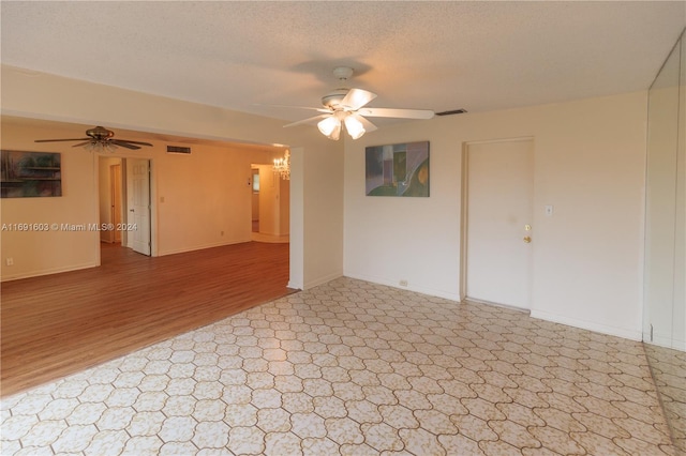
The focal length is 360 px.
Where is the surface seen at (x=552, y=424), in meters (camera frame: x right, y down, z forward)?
(1.34, 1.26, 2.29)

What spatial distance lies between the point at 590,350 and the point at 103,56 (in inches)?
186

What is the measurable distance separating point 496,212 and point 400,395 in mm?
2846

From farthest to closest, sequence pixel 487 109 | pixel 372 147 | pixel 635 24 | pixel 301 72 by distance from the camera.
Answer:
pixel 372 147, pixel 487 109, pixel 301 72, pixel 635 24

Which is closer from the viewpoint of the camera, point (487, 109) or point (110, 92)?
point (110, 92)

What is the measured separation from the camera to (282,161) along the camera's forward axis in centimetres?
927

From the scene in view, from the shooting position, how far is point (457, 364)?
3057 millimetres

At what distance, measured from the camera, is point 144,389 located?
267cm

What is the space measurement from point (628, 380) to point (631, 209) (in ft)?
5.47

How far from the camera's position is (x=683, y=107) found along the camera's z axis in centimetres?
243

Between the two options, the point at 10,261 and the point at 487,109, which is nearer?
the point at 487,109

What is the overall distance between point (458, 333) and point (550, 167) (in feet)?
6.88

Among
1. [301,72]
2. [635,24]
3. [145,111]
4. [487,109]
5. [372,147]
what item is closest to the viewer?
[635,24]

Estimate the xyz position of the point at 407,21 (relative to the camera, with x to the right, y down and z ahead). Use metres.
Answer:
(0.36, -1.16, 2.00)

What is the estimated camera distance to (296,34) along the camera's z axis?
2158 millimetres

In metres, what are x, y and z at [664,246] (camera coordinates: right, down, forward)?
(2.63, 0.15, 2.92)

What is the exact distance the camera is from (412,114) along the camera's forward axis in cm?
262

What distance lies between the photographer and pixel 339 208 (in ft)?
18.9

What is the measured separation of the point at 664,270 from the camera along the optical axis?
2914 mm

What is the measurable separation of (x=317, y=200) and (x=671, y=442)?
4.32m

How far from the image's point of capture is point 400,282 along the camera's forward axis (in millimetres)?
5297

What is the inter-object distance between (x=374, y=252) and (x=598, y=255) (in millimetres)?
2835

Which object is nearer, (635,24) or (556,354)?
(635,24)
